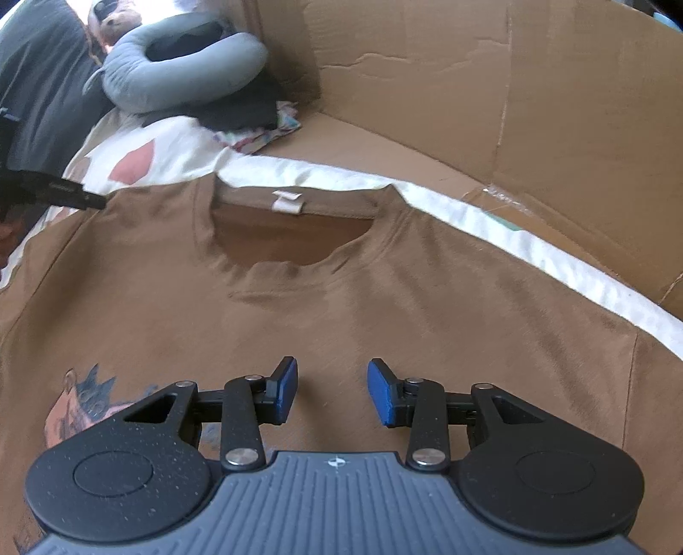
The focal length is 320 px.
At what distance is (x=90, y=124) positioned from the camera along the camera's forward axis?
361mm

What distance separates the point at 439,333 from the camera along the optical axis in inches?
6.94

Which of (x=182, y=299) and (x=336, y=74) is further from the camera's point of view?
(x=336, y=74)

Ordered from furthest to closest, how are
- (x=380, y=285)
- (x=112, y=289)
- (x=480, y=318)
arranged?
1. (x=112, y=289)
2. (x=380, y=285)
3. (x=480, y=318)

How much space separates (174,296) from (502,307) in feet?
0.75

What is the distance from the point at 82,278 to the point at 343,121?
0.39 metres

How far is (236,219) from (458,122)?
235 millimetres

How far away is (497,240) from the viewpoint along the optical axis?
0.22 metres

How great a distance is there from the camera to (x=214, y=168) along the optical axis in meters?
0.31

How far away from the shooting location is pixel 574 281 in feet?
0.61

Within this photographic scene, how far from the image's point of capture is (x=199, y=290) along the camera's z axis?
21.9 cm

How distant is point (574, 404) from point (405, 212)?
173mm

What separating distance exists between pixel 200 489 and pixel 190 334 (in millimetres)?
172

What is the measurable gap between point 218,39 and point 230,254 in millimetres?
448

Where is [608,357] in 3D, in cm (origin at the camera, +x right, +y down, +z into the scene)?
(16.9, 4.2, 14.5)

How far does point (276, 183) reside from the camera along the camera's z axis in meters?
0.28

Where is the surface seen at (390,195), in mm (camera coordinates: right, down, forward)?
(38, -72, 231)

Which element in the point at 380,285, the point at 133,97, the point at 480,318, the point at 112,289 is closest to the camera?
the point at 480,318

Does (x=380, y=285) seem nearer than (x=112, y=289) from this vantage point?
Yes

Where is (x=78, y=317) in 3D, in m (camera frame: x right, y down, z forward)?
(-0.240, 0.024, 0.218)

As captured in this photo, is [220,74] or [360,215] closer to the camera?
[360,215]

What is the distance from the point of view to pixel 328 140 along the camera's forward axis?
387 mm

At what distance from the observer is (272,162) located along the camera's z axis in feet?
1.03
